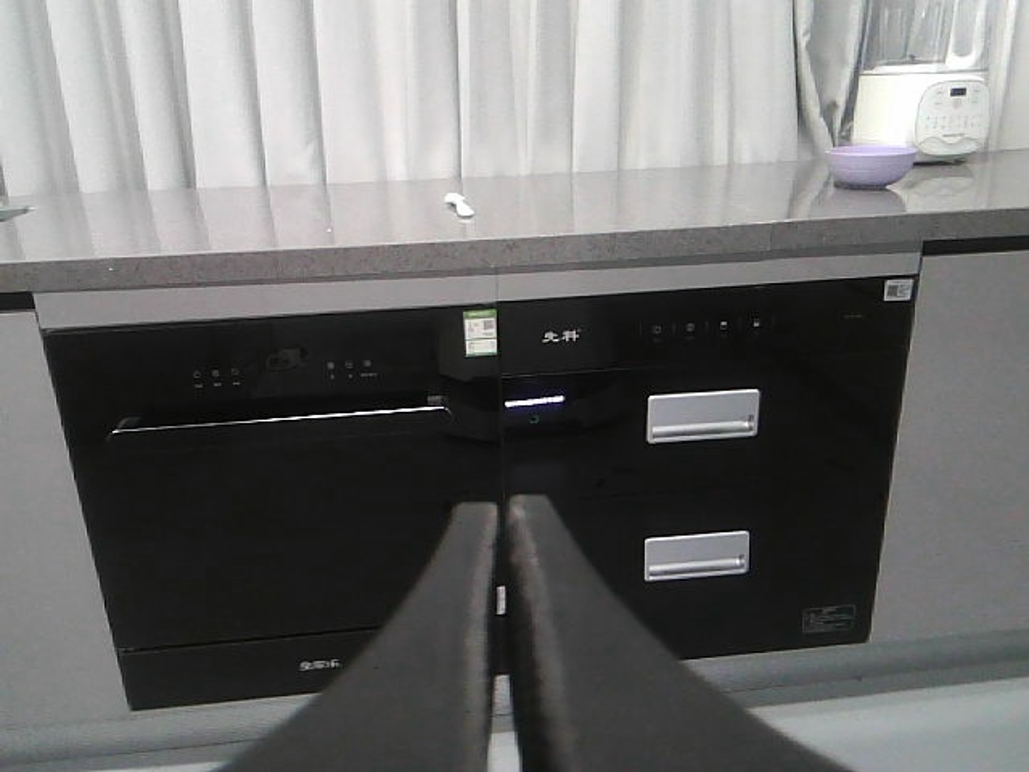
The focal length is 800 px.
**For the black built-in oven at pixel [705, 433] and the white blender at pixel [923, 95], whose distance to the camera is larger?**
white blender

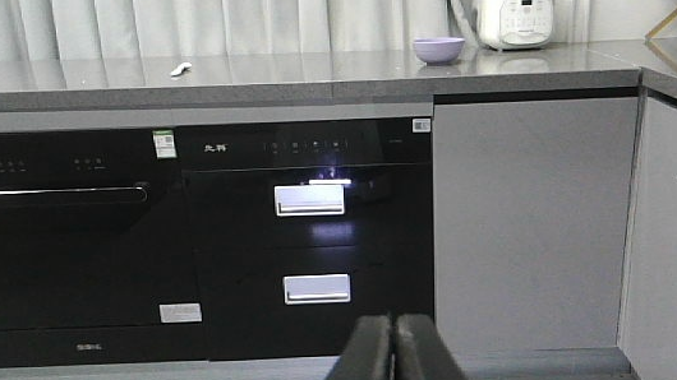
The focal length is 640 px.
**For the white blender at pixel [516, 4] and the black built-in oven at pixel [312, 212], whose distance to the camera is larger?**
white blender

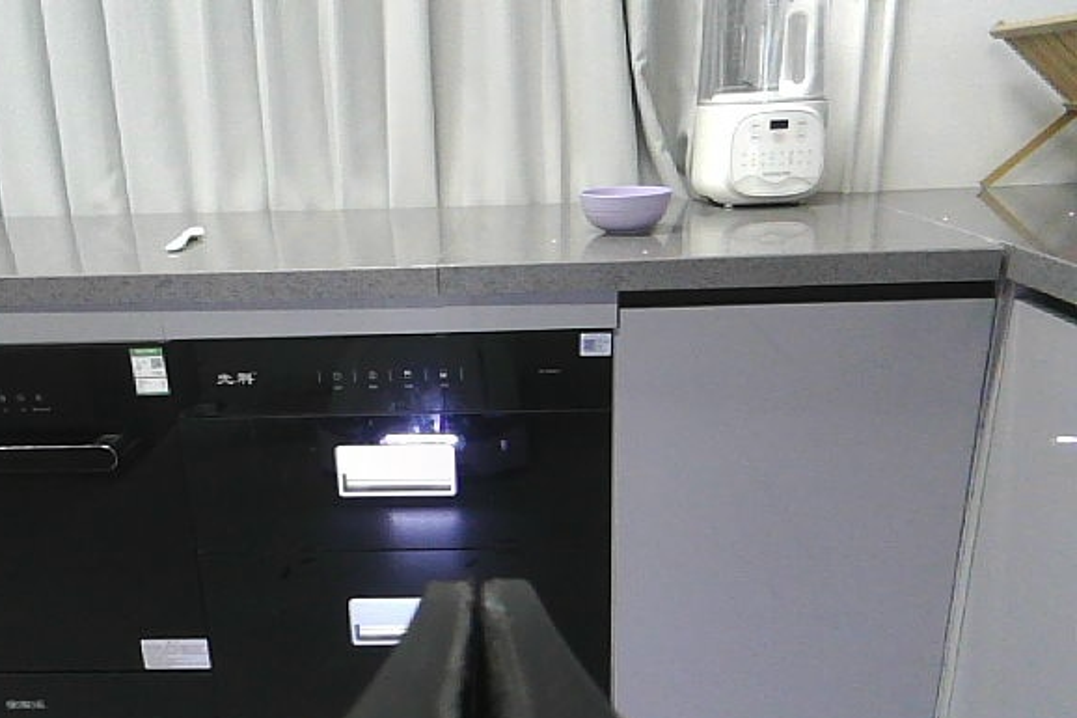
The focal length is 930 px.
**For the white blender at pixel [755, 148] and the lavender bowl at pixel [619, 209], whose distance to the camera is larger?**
white blender

